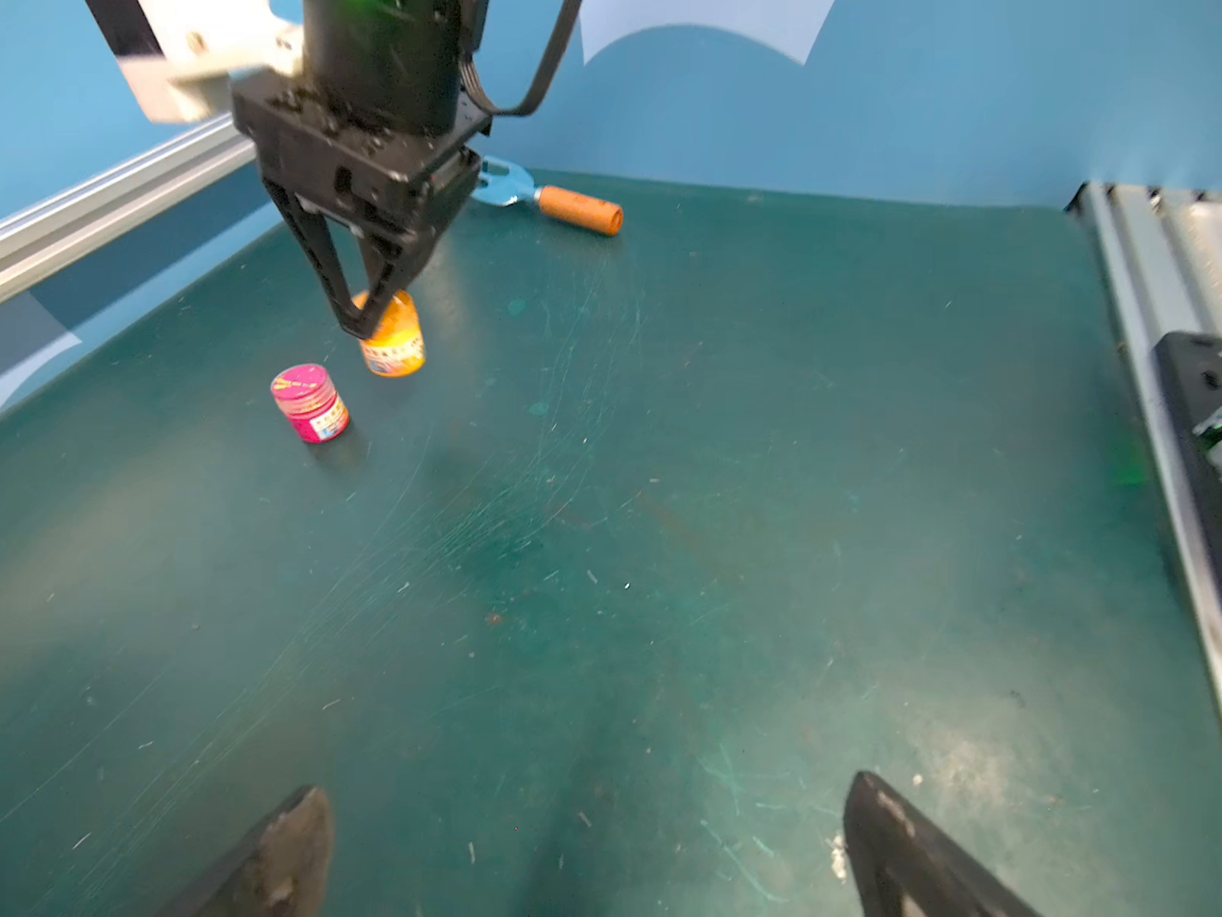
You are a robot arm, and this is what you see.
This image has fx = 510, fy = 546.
Operator: teleop here, will the short pink jar @ (308, 400) fit between the pads at 6 centimetres open? True or false?
Robot: true
Operator: What depth would a depth sensor at the camera report for the blue fork @ (550, 202) in centimeters? Number only.
Robot: 45.4
Operator: Report the point-to-point distance between the blue fork @ (550, 202) and the scuffed green mat @ (732, 517). Give it in centimeters. Number only.
Robot: 33.3
